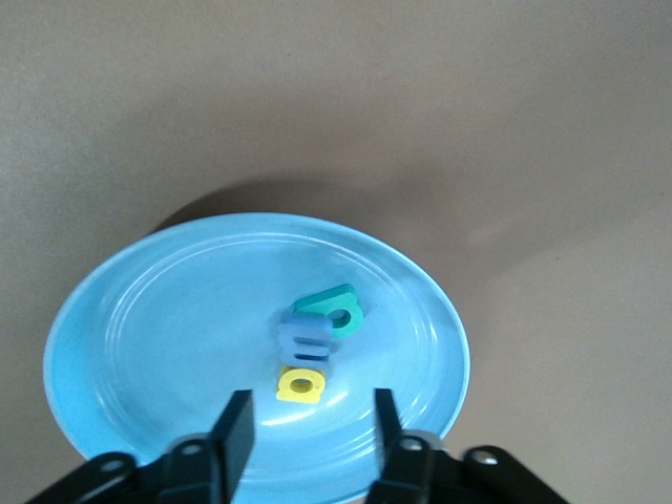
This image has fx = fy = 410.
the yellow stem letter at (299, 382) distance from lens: 9 inches.
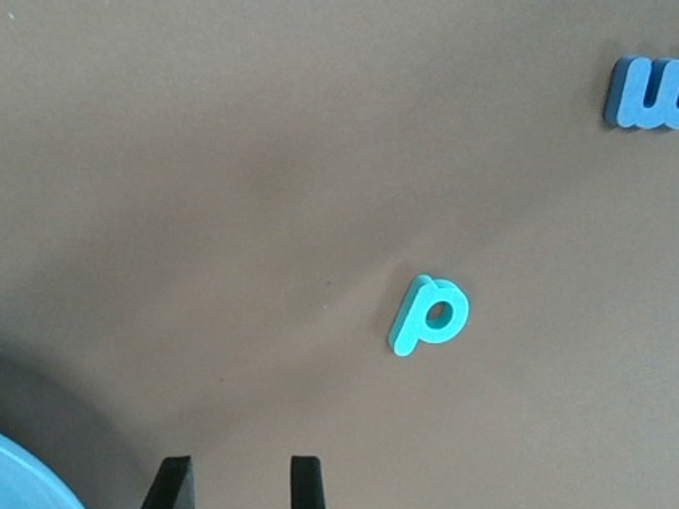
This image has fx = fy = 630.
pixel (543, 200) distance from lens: 9 inches.
